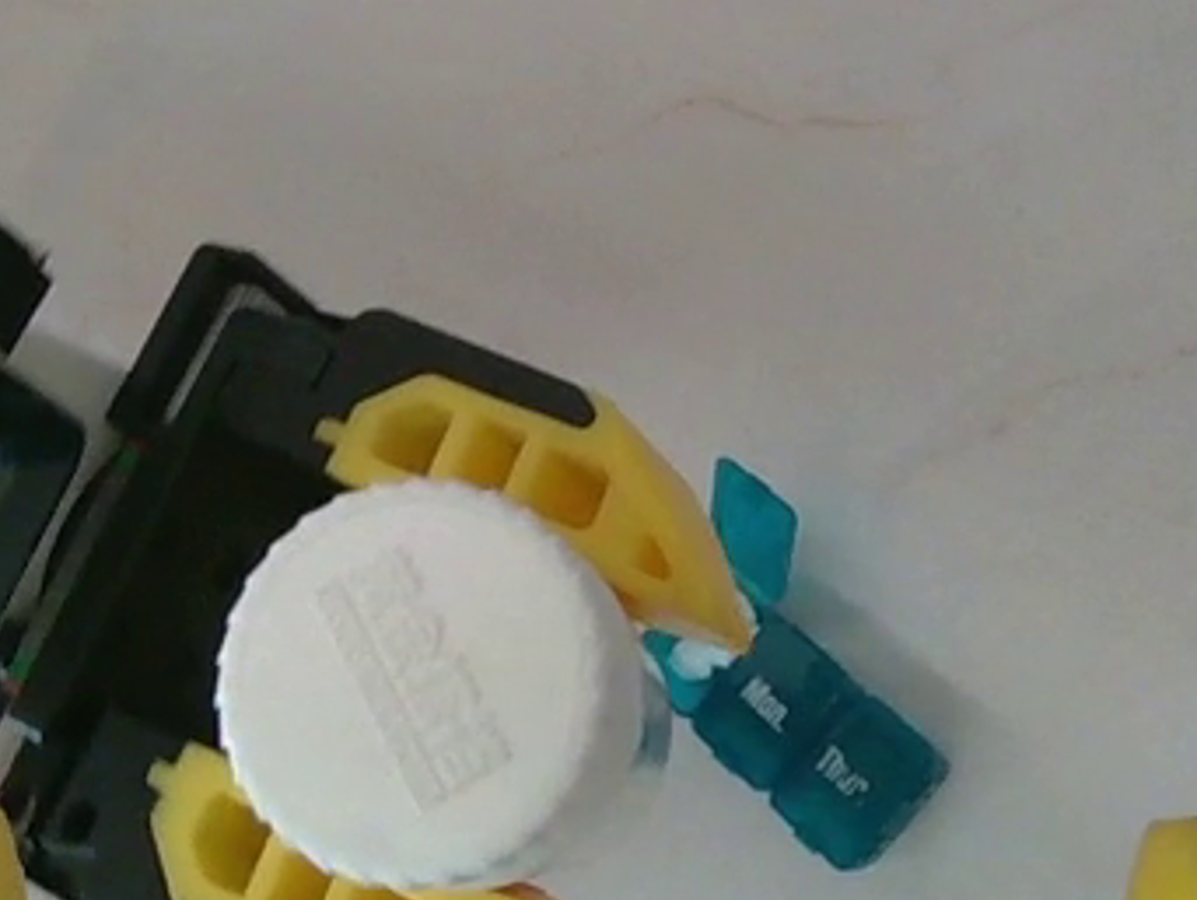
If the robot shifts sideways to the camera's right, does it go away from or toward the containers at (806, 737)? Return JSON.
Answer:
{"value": "toward"}
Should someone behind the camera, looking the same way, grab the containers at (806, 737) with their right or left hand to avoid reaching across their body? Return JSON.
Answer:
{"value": "right"}
